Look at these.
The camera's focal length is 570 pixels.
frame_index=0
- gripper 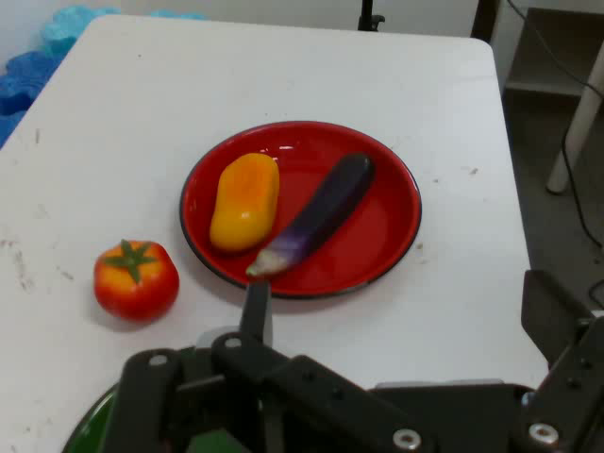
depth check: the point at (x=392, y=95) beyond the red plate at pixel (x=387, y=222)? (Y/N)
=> Y
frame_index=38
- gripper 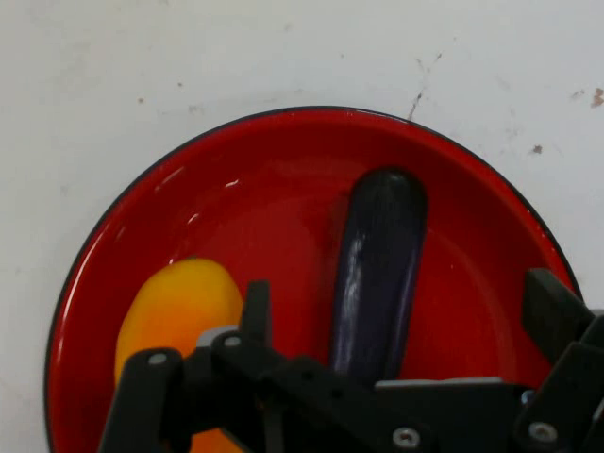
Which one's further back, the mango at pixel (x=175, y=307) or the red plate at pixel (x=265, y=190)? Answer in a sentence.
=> As for the mango at pixel (x=175, y=307) and the red plate at pixel (x=265, y=190), the farther away is the red plate.
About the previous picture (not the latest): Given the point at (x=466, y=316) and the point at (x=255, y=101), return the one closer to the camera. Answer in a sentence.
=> Of the two, the point at (x=466, y=316) and the point at (x=255, y=101), the one nearest the camera is the point at (x=466, y=316).
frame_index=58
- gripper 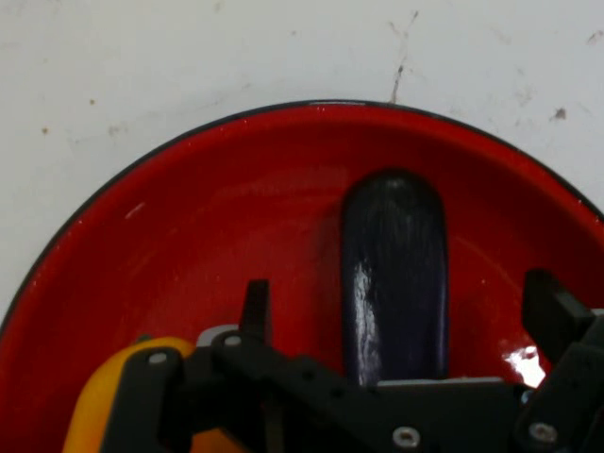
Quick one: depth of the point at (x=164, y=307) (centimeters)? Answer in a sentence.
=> From the lens, the point at (x=164, y=307) is about 23cm away.
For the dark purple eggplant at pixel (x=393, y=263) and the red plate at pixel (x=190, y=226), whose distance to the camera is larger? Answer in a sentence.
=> Of the dark purple eggplant at pixel (x=393, y=263) and the red plate at pixel (x=190, y=226), the one sitting further away is the red plate.
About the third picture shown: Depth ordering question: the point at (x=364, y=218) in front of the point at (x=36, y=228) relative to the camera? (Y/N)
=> Y
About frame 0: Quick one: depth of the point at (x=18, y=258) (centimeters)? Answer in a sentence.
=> From the lens, the point at (x=18, y=258) is about 55cm away.
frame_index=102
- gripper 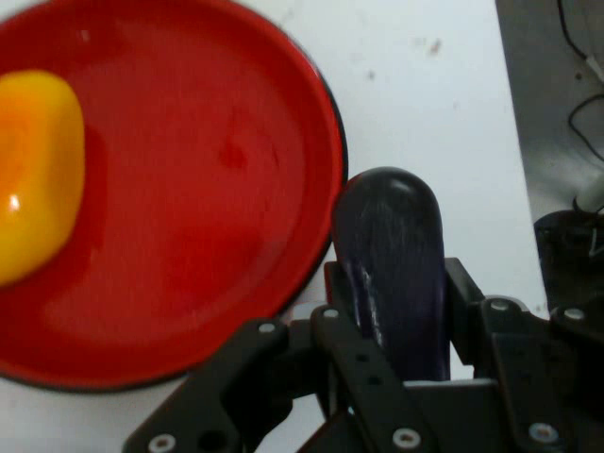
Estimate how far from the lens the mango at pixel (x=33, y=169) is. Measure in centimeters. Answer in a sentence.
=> The depth of the mango at pixel (x=33, y=169) is 28cm.
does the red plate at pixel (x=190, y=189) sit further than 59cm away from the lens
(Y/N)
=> N
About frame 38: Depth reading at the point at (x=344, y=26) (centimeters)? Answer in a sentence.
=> The camera's distance to the point at (x=344, y=26) comes out to 34cm.
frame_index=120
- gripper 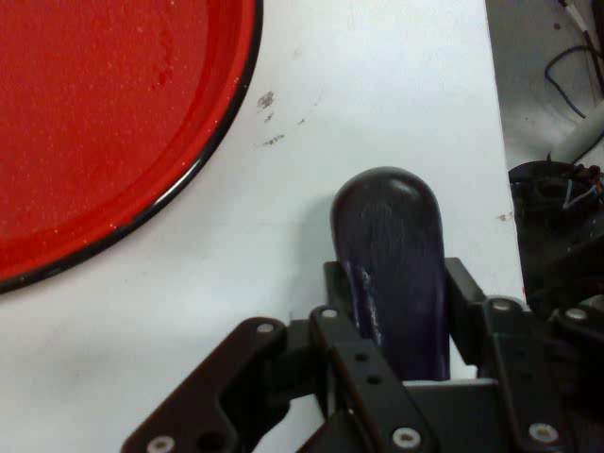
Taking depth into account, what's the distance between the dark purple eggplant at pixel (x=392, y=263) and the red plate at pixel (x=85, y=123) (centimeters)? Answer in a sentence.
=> A straight line from the dark purple eggplant at pixel (x=392, y=263) to the red plate at pixel (x=85, y=123) would be 14cm long.
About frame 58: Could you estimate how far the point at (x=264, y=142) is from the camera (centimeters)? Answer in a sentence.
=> The image puts the point at (x=264, y=142) at a depth of 22cm.
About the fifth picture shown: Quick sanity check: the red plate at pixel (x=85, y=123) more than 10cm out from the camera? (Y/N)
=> Y
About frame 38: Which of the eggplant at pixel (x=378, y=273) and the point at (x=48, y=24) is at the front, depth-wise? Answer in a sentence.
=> The nearer to the camera, of the eggplant at pixel (x=378, y=273) and the point at (x=48, y=24), is the eggplant at pixel (x=378, y=273).
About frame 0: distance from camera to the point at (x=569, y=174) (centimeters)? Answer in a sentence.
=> The point at (x=569, y=174) has a depth from the camera of 132cm.
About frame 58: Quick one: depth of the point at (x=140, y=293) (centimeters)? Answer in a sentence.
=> The point at (x=140, y=293) has a depth from the camera of 23cm.
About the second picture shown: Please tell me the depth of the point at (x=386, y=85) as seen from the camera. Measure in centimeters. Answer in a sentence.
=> Relative to the camera, the point at (x=386, y=85) sits at a depth of 33cm.
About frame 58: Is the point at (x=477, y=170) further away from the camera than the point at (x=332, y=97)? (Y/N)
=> N
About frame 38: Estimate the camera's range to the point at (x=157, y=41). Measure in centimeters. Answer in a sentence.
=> The camera is separated from the point at (x=157, y=41) by 35cm.
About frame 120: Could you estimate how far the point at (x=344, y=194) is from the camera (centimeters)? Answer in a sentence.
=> The point at (x=344, y=194) lies at roughly 20cm from the camera.
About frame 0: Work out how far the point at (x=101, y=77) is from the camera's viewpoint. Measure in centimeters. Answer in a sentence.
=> The camera's distance to the point at (x=101, y=77) comes out to 75cm.
